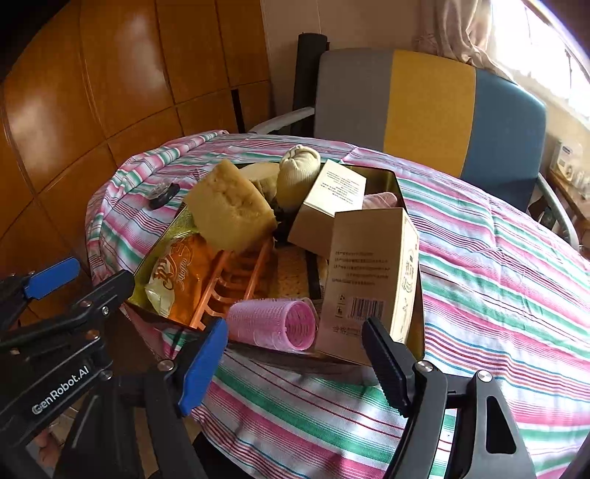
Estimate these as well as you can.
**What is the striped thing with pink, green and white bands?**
It is a cloth covering the table.

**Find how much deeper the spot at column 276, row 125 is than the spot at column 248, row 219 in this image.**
It's 24.6 inches deeper.

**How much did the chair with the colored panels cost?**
Can't tell from the photo.

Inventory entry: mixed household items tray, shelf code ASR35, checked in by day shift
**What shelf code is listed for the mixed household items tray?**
The shelf code listed is ASR35.

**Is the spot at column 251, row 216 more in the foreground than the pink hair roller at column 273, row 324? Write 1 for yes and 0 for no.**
0

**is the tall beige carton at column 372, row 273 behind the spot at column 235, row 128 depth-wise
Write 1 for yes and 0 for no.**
0

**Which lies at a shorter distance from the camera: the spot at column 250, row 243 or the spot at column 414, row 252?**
Looks like the spot at column 414, row 252.

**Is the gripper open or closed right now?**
The gripper is open, with its jaws spread apart.

